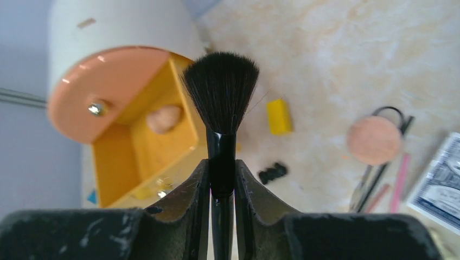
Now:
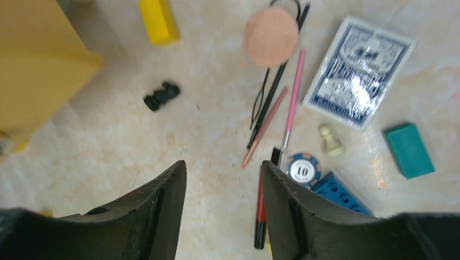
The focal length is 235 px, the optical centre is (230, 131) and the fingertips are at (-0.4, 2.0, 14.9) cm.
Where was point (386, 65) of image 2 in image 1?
out of view
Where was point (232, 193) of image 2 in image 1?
out of view
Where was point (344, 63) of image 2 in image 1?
[452, 173]
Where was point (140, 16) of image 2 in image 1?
[264, 111]
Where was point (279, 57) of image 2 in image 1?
[381, 157]
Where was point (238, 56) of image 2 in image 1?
[342, 151]
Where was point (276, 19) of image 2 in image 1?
[379, 127]
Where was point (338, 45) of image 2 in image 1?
[445, 154]
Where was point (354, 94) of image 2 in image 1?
out of view
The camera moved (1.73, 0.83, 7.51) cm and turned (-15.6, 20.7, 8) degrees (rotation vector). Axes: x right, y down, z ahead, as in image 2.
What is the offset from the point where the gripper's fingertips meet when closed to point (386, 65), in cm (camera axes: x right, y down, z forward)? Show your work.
Same point in image 1: out of view, so can't triangulate
Depth by eye ~ 21.0 cm
Right of the camera ~ 14.1 cm
Down from the camera ~ -6.0 cm
From the fingertips = (right, down, depth) - fingertips = (14.1, -6.0, 21.0) - (-0.4, 2.0, 14.9) = (14.5, -8.0, 6.1) cm
If I closed now, would that point be between the fingertips? no
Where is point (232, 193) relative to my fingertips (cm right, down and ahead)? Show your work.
Same point in image 1: out of view, so can't triangulate
Depth by eye ~ 29.6 cm
Right of the camera = (x - centre x) * depth / focal length = (232 - 230) * 29.6 / 235 = 0.3 cm
Down from the camera = (y - centre y) * depth / focal length = (193 - 131) * 29.6 / 235 = 7.8 cm
From the fingertips = (right, down, depth) - fingertips = (0.3, 7.8, 29.6) - (-0.4, 2.0, 14.9) = (0.7, 5.8, 14.7) cm
If I closed now, would that point be between the fingertips? no
